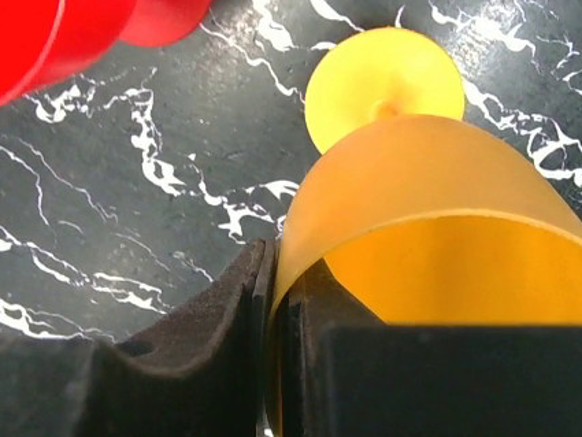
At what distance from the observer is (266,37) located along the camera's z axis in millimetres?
282

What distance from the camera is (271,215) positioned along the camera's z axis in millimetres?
324

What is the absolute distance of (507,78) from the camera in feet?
0.92

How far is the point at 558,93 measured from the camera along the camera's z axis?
28.0cm

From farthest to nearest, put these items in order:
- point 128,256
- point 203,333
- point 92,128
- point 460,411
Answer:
1. point 128,256
2. point 92,128
3. point 203,333
4. point 460,411

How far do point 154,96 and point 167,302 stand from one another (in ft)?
0.44

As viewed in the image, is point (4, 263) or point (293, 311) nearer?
point (293, 311)

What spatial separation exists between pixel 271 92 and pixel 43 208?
162 mm

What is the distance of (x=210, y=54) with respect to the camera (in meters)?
0.29

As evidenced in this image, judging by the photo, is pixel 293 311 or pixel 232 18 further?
pixel 232 18

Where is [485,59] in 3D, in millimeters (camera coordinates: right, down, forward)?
(103, -84, 276)

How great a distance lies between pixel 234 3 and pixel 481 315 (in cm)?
20.3

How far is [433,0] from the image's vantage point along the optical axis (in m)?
0.27

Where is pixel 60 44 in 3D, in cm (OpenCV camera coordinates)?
(-5.7, -4.3, 13.2)

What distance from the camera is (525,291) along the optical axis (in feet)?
0.48

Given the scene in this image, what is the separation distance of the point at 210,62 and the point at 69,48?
0.512 feet

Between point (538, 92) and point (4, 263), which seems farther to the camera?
point (4, 263)

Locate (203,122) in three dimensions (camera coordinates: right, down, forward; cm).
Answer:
(-5.0, -5.4, 30.4)

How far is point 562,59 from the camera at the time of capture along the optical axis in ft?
0.89

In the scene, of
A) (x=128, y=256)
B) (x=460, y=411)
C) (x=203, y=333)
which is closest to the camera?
(x=460, y=411)

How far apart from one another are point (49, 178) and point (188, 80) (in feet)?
0.35

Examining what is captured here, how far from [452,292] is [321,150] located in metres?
0.12

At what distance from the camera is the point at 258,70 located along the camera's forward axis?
0.949 feet
